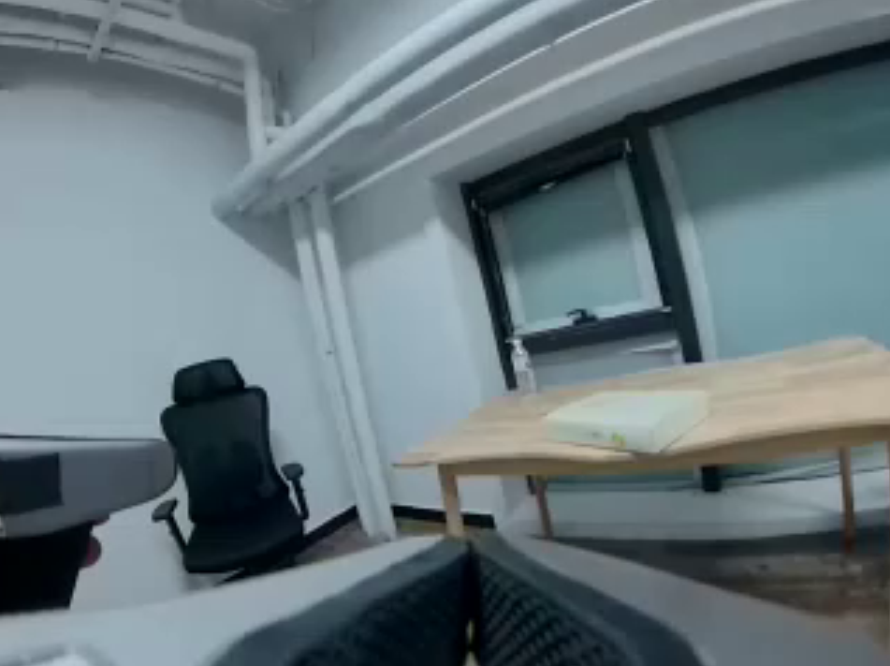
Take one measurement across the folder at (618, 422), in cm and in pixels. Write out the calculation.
Real size ~ 36.3 cm
Edge pixels: (546, 422), (700, 422)
Apparent size = 700 - 546 = 154 px
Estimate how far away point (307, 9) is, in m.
2.20
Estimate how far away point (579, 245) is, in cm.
201.0
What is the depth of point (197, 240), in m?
2.05
